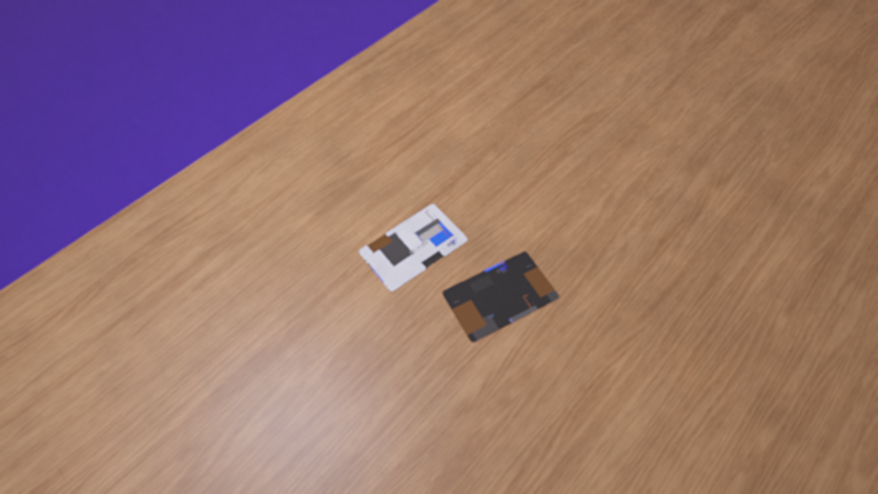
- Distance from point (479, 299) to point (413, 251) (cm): 8
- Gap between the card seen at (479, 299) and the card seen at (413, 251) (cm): 3
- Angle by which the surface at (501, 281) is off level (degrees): 0
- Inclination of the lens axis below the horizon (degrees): 57
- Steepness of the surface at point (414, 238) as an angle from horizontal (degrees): 0
